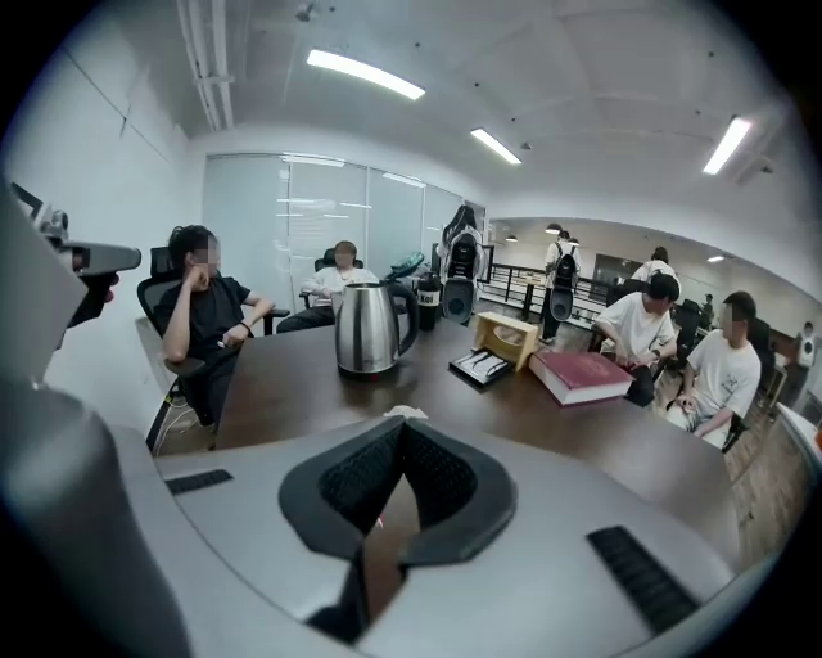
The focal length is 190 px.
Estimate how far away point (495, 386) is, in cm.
42.2
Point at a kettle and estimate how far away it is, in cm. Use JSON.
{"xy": [369, 346], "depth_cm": 40.3}
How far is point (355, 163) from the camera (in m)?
2.281
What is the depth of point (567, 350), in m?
2.313
